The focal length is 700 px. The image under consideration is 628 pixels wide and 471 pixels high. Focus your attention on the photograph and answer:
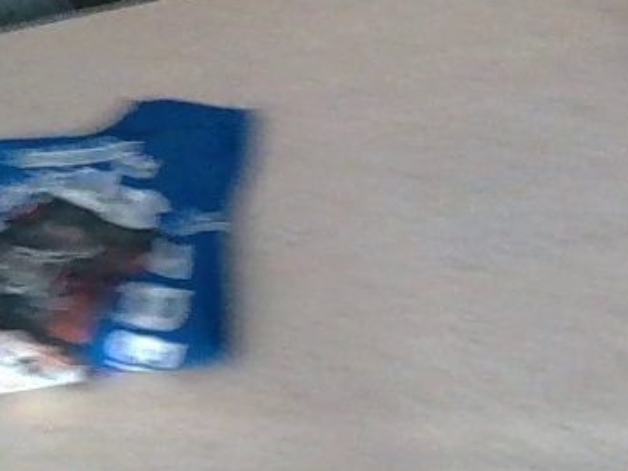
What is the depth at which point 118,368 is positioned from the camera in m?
0.400

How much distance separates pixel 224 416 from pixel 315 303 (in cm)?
8.2

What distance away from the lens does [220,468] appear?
1.238 ft

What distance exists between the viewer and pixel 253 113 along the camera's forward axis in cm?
49.5

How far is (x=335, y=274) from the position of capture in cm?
41.4

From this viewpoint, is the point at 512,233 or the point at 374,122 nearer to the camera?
the point at 512,233

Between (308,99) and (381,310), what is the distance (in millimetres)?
169

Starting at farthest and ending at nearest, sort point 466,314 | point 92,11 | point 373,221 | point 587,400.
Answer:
1. point 92,11
2. point 373,221
3. point 466,314
4. point 587,400

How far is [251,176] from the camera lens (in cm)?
46.8

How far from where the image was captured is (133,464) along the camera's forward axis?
393 mm

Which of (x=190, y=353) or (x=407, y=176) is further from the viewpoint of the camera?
(x=407, y=176)

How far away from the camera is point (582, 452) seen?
0.332 metres

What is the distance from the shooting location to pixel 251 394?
39.3 cm

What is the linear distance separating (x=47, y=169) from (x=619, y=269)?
1.201 ft

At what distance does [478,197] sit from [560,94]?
0.279 ft

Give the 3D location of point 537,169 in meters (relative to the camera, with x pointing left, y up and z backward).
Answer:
(-0.128, 0.038, -0.409)

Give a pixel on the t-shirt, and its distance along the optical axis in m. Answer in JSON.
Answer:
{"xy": [72, 256], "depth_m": 0.421}

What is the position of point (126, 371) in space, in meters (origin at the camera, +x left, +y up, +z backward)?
(0.110, -0.079, -0.404)
